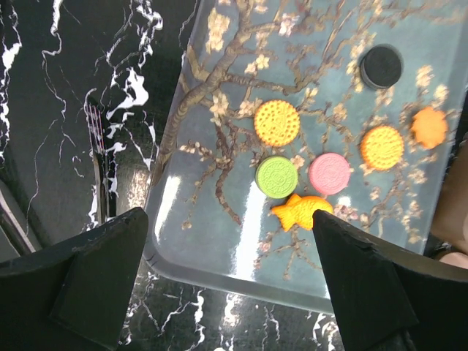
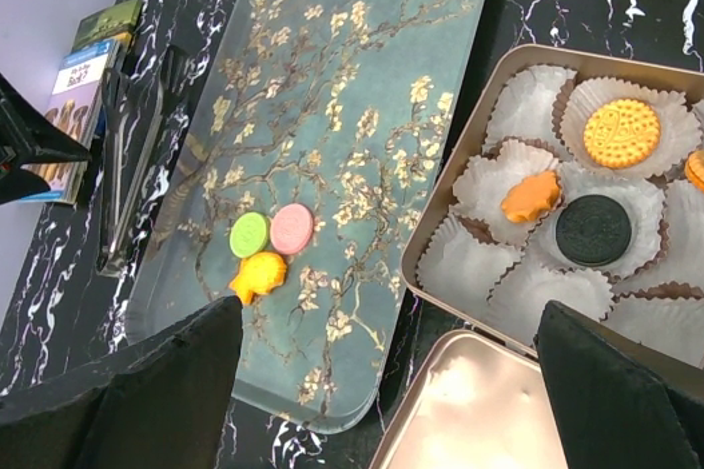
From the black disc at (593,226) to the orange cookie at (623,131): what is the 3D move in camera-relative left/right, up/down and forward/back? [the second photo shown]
right 0.022 m, up 0.063 m and forward 0.007 m

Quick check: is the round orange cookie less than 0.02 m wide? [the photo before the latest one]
no

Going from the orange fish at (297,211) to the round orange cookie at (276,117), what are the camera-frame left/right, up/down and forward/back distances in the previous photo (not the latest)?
left 0.022 m, up 0.098 m and back 0.002 m

